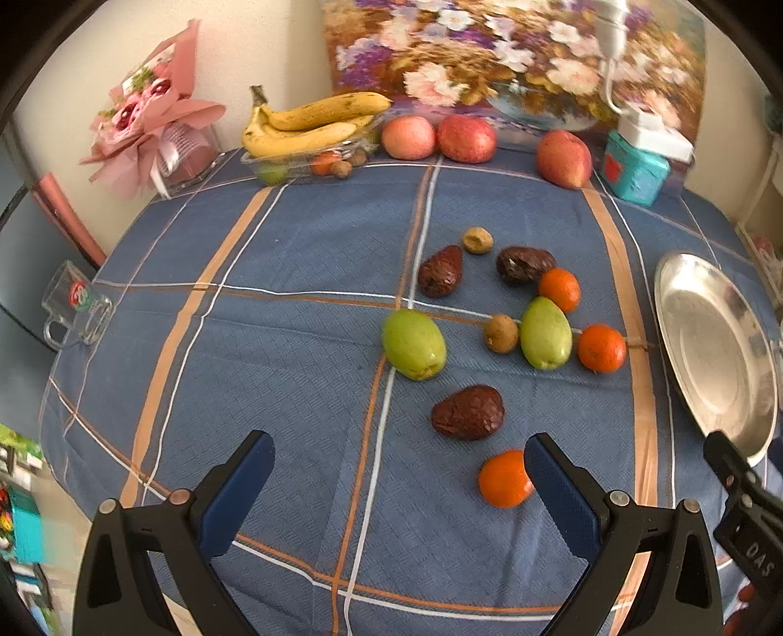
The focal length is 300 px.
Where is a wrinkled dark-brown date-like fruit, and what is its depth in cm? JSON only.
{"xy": [471, 414], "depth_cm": 16.4}
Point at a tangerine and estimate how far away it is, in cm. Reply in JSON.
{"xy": [602, 350], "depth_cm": 16.7}
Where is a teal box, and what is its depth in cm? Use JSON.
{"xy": [621, 173], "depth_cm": 25.8}
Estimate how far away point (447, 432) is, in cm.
17.1
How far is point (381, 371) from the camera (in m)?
0.21
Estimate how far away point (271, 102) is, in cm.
37.7
